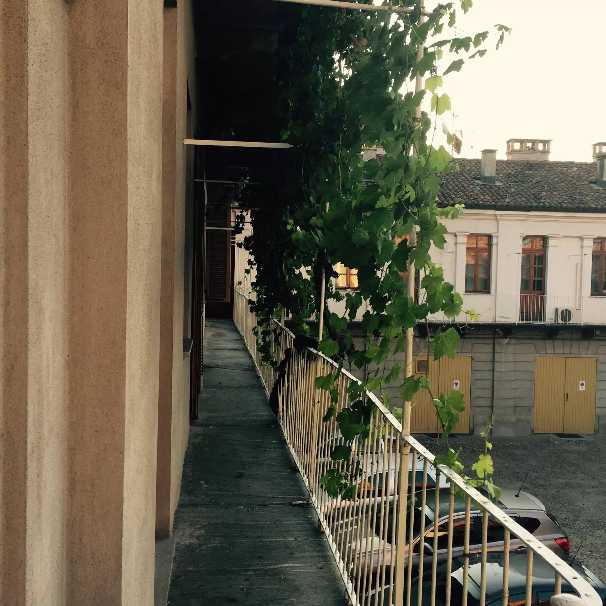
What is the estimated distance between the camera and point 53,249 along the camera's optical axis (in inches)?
60.0

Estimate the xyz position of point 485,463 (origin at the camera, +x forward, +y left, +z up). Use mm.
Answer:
(2256, -617, -544)

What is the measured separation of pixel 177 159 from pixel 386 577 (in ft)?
15.4

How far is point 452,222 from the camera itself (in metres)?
23.7

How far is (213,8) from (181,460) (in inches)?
139

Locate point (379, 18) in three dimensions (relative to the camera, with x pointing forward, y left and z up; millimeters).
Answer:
(2965, -339, 1267)

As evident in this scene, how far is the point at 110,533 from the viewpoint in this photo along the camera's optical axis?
1739 millimetres

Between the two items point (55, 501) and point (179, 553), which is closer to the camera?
point (55, 501)

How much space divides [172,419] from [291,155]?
241 cm

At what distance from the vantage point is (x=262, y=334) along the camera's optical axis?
26.1 feet

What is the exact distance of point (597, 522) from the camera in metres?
15.2

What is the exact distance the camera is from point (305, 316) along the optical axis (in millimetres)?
5727

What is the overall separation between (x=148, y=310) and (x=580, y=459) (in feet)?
71.9

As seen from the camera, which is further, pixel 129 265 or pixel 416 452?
pixel 416 452

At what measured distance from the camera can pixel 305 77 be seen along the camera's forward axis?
4891mm

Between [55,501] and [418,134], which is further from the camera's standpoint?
[418,134]

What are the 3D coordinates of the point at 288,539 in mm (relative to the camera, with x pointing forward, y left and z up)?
(3850, 87, -1365)

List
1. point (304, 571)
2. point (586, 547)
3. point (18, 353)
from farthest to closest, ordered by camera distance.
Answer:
point (586, 547) → point (304, 571) → point (18, 353)

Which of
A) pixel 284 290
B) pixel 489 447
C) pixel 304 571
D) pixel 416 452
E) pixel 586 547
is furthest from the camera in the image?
pixel 586 547

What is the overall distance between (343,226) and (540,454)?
2090cm

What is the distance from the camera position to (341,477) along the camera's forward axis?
3.33 meters

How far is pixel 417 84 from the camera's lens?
255cm

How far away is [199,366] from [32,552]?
664 centimetres
